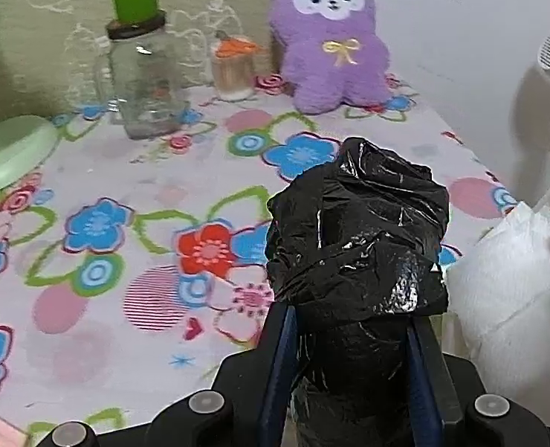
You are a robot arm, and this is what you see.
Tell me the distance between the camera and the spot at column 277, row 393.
~8.6 centimetres
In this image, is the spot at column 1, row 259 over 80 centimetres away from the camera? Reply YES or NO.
NO
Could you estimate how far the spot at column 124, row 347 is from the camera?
~31.1 centimetres
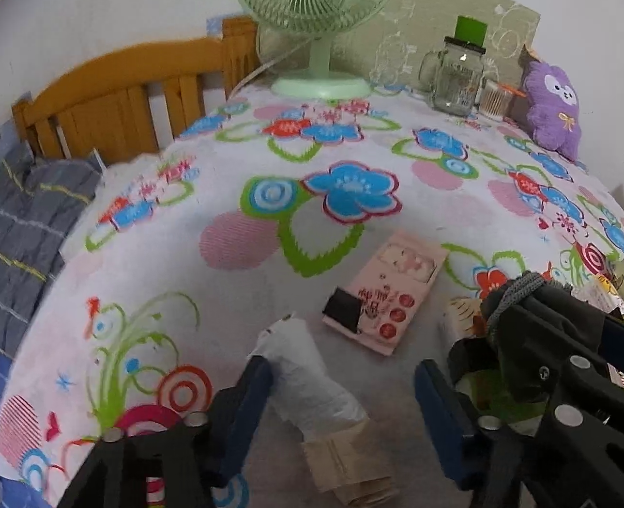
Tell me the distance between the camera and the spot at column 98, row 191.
~52.1 centimetres
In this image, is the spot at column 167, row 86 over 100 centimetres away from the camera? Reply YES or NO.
NO
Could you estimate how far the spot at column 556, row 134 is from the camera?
~38.2 centimetres
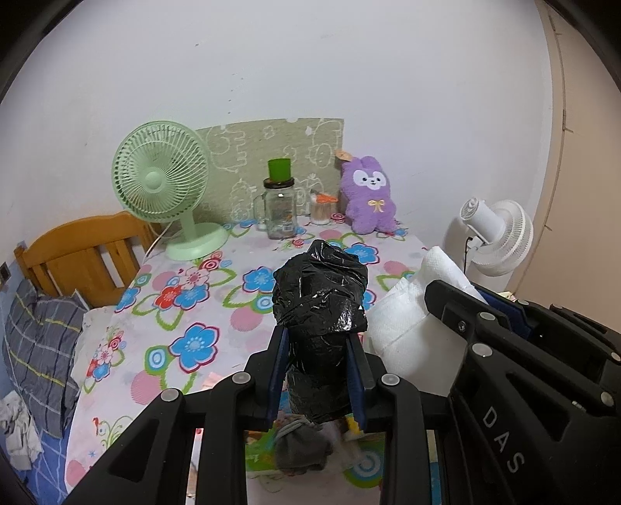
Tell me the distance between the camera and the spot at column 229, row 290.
~42.0 centimetres
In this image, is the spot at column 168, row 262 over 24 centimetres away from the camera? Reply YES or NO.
YES
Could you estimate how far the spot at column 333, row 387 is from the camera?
~10.6 centimetres
